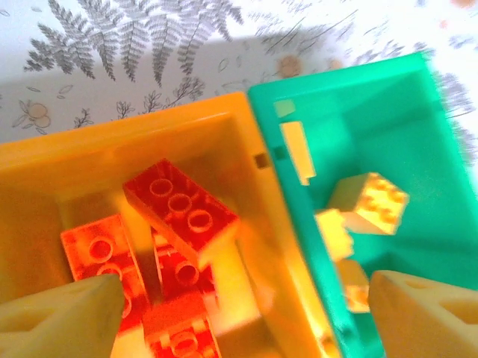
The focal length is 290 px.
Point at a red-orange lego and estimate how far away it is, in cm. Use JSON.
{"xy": [196, 224], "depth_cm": 15.6}
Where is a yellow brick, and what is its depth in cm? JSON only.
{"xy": [370, 203], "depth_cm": 19.2}
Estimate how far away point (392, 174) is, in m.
0.213
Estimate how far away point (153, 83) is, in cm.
20.5
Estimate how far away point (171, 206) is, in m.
0.161
